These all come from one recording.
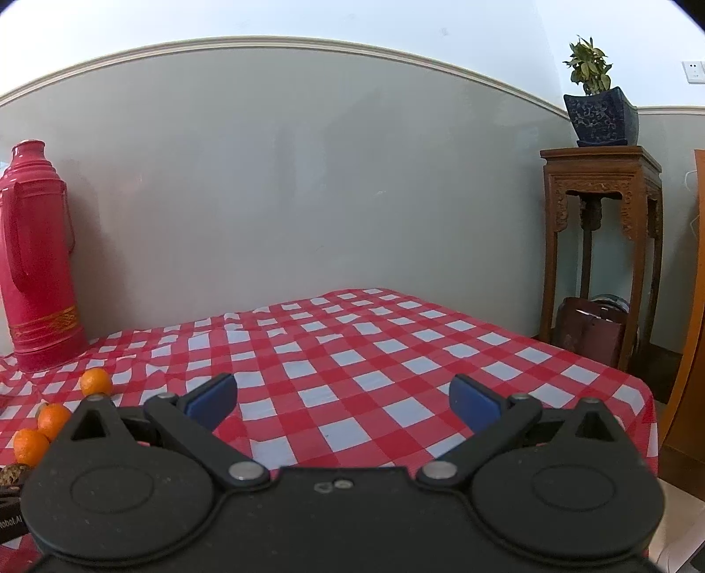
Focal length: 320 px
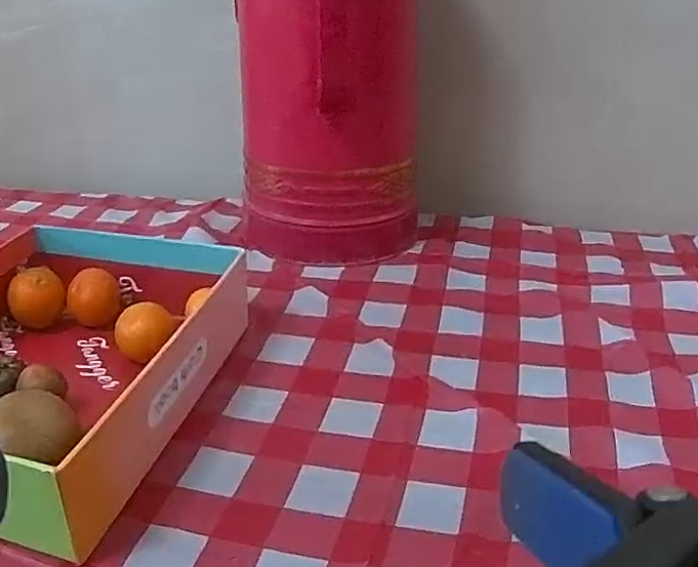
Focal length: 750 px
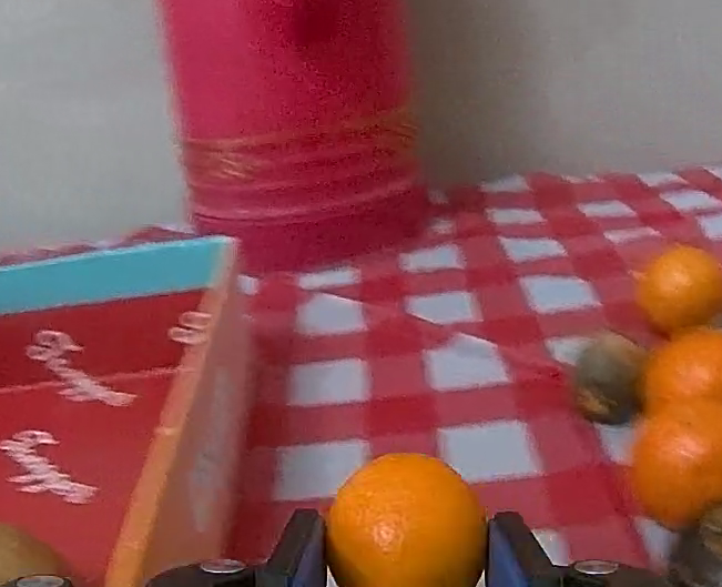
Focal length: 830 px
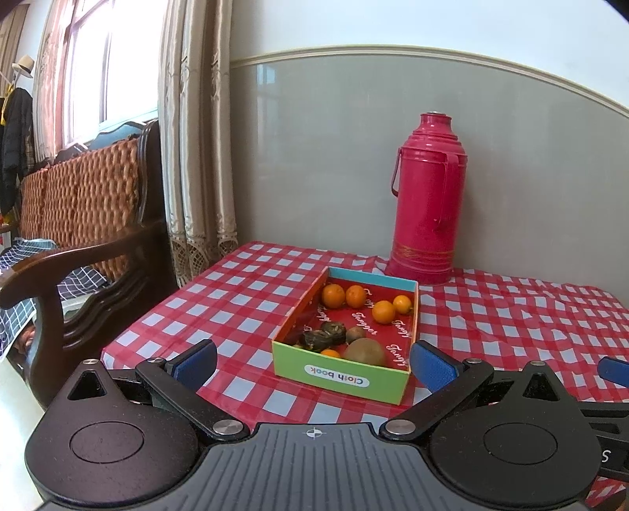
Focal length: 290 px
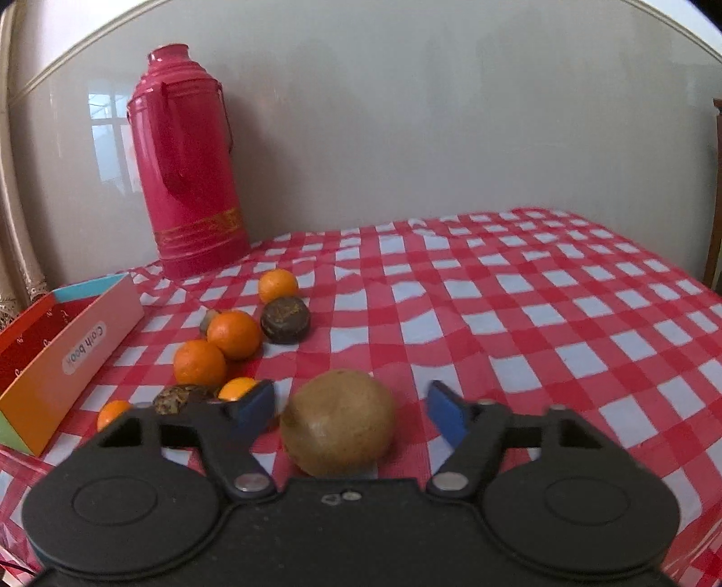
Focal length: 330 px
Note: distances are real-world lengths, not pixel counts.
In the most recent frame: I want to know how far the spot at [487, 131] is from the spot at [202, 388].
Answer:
56.9 centimetres
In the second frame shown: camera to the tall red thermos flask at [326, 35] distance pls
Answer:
51.4 centimetres
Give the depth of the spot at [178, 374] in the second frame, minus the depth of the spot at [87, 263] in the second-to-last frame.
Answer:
-16.0 centimetres
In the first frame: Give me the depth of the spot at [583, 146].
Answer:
64.3 centimetres
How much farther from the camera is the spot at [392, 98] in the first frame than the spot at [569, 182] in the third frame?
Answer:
8.9 centimetres
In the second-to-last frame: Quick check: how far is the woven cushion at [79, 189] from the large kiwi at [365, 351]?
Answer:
124.1 centimetres
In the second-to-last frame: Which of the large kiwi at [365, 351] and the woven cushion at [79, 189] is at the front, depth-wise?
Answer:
the large kiwi
